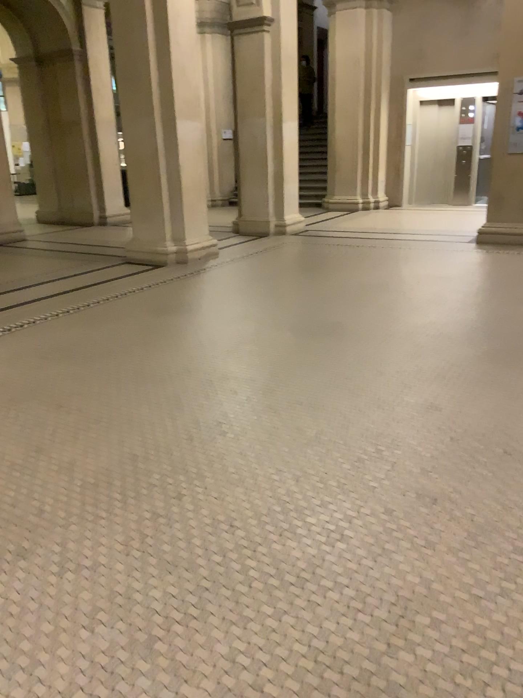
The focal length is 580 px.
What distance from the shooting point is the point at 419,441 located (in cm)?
280

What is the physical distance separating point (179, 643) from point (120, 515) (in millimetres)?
713

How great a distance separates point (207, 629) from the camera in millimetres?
1750

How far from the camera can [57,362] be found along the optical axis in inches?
159

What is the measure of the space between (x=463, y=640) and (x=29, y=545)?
152 cm

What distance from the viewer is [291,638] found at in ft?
5.61

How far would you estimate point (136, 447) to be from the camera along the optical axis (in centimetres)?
284

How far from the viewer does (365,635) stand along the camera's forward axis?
1.71m

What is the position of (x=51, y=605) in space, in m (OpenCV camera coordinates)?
(-0.67, 0.85, 1.87)

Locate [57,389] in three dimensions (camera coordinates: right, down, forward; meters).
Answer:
(-1.25, 0.30, 3.57)

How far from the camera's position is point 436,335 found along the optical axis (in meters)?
4.28

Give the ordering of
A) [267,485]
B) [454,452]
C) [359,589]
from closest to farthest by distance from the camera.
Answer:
1. [359,589]
2. [267,485]
3. [454,452]

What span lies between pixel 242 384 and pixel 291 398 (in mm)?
367

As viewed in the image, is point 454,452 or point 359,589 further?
point 454,452

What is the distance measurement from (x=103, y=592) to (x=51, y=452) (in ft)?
3.50

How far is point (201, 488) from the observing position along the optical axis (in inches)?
97.9

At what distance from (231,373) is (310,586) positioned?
195cm

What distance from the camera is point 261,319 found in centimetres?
485

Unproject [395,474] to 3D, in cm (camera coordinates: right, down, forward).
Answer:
(59, 58, 253)

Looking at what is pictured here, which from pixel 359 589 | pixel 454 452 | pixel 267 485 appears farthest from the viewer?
pixel 454 452

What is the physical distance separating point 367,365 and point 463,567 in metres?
1.90

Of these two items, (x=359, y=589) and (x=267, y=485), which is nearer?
(x=359, y=589)
